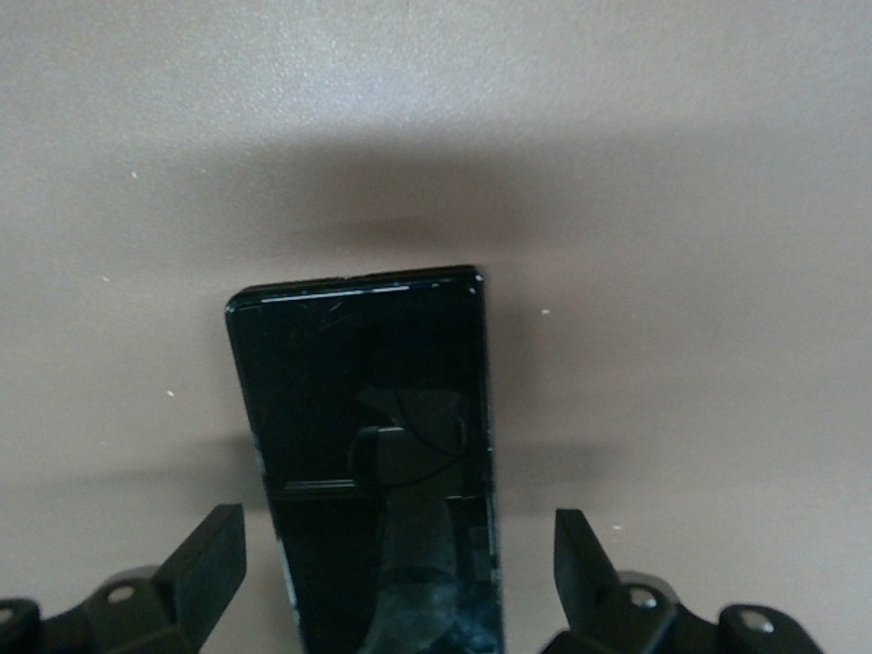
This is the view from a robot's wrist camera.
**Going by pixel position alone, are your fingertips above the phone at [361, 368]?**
No.

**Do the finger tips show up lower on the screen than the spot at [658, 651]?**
No.

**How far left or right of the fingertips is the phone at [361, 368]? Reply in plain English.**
Centering the tool tip on the phone at [361, 368] calls for a sideways translation of 0.4 in to the left.

